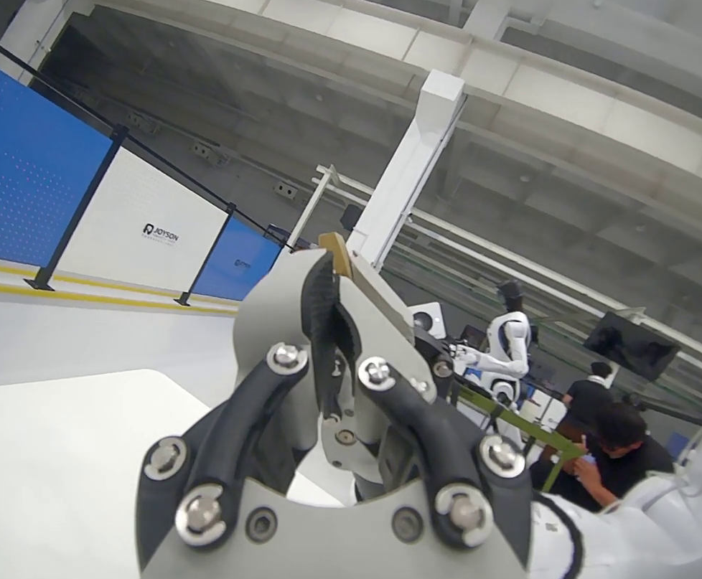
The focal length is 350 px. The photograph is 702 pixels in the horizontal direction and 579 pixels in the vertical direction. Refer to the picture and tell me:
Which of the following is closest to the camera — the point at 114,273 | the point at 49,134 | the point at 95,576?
the point at 95,576

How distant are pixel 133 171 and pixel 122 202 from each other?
0.775ft

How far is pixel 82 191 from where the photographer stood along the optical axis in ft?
6.77

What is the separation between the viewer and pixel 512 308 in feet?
8.57

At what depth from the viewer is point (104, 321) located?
7.068 ft

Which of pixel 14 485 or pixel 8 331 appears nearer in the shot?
pixel 14 485

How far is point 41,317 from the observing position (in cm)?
177.5

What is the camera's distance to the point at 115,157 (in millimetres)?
2146

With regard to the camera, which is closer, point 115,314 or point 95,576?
point 95,576

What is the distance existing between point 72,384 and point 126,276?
2675 mm

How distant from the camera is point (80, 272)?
2334mm

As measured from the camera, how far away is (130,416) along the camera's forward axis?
0.49 metres

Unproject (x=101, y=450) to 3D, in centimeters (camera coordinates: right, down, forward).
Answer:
(-30.5, 19.8, 40.4)

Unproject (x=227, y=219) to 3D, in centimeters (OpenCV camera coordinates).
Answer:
(-130.5, -74.5, 360.3)

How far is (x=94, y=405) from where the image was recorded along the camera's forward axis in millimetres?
469

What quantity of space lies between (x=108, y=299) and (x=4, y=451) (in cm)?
260.6

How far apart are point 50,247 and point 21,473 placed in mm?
2373

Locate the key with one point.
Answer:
[340,255]
